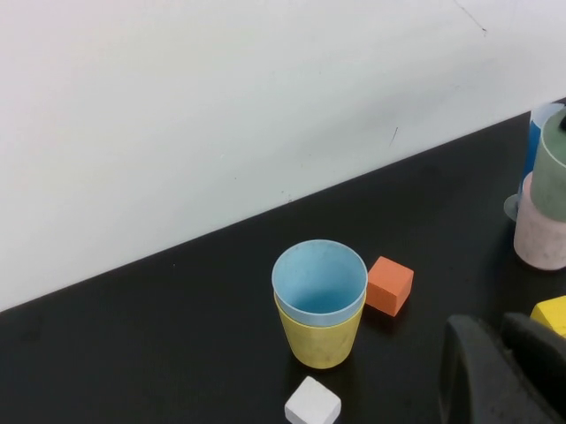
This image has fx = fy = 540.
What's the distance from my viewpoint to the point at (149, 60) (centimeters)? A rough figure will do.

approximately 48 cm

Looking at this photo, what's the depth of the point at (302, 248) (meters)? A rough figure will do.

approximately 0.45 m

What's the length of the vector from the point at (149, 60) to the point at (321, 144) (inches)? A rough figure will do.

approximately 9 in

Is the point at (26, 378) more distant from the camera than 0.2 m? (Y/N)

Y

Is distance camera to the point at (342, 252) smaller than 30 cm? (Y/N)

N

